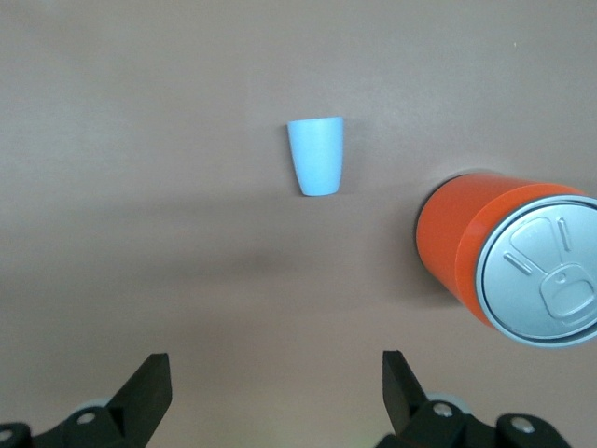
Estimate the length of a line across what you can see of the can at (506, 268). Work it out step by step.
Real span ≈ 18.9 cm
Endpoints: (506, 176), (506, 334)
Span in pixels = 334 − 176 = 158 px
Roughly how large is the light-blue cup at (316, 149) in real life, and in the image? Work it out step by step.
Real span ≈ 10.8 cm
Endpoints: (314, 119), (321, 195)
Span in pixels = √((321 − 314)² + (195 − 119)²) = 76 px
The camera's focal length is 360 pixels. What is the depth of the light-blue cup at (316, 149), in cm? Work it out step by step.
Depth = focal length × real span ÷ span in pixels = 360 × 10.8 ÷ 76 = 51.2 cm
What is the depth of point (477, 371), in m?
0.622
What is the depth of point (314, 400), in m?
0.648
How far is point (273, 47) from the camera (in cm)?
52.4
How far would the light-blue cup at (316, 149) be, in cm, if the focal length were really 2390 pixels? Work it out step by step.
Depth = focal length × real span ÷ span in pixels = 2390 × 10.8 ÷ 76 = 339.6 cm
